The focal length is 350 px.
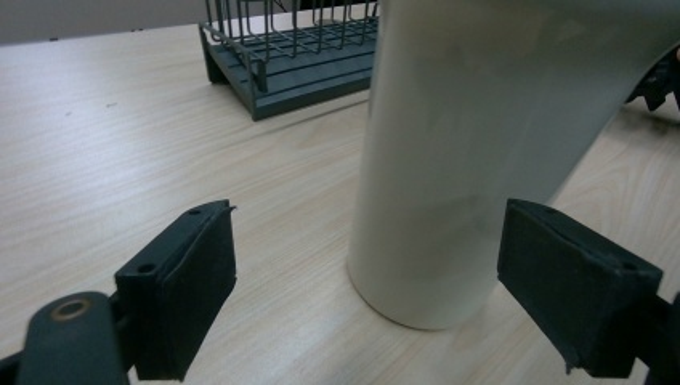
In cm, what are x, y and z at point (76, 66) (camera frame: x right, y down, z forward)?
(-27.8, -13.3, 36.4)

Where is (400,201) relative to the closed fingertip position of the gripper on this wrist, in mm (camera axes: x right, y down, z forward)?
(13, -4, 16)

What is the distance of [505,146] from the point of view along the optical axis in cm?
10.1

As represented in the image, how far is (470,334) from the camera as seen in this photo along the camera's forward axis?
0.171 metres

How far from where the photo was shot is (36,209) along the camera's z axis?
20.8 cm

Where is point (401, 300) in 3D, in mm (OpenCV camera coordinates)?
(28, 50, 160)

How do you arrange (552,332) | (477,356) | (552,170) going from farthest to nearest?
1. (477,356)
2. (552,170)
3. (552,332)

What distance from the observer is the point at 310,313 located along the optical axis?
17.3 cm

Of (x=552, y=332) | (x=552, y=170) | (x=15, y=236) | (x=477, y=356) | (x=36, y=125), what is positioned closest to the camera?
(x=552, y=332)

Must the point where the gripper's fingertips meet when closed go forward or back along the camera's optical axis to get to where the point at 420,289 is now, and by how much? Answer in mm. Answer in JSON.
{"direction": "forward", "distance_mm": 37}

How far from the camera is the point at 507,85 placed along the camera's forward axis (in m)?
0.091

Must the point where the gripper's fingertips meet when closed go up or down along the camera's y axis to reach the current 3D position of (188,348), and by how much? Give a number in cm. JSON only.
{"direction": "down", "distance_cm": 2.5}

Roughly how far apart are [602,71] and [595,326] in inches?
2.45

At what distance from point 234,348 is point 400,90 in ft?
0.429

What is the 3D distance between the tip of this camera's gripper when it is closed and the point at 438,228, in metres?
0.030

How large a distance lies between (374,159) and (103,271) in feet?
0.504

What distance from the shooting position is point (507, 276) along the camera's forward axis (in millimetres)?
94

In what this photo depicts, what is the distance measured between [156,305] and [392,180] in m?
0.087

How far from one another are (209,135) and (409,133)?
0.714 ft

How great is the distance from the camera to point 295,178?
25.2 centimetres

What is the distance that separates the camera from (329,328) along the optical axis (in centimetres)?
16.8

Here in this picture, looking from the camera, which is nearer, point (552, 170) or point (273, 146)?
point (552, 170)

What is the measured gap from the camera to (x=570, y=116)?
0.095 meters

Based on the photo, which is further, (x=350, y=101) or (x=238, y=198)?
(x=350, y=101)

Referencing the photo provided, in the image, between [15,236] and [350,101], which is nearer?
[15,236]

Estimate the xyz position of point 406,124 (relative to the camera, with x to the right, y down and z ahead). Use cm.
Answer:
(2.1, -2.2, 11.2)

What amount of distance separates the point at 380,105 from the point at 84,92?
331mm
